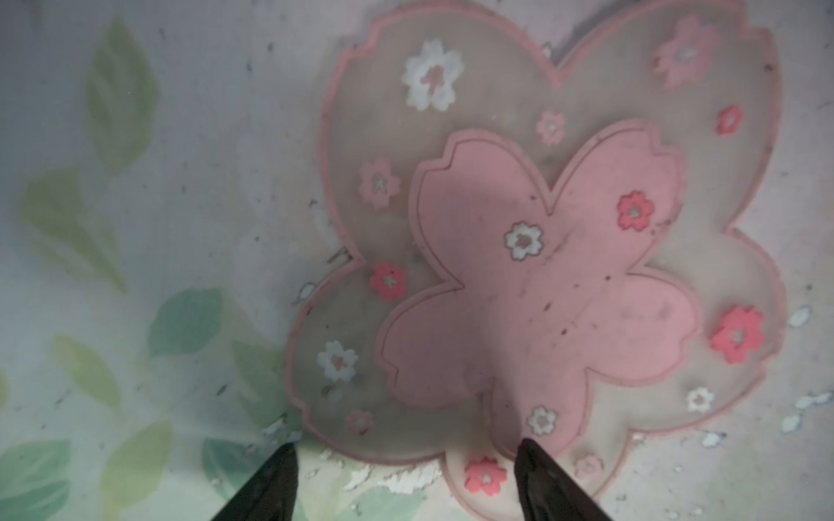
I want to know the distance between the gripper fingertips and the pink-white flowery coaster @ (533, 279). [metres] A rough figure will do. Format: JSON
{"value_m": 0.06}
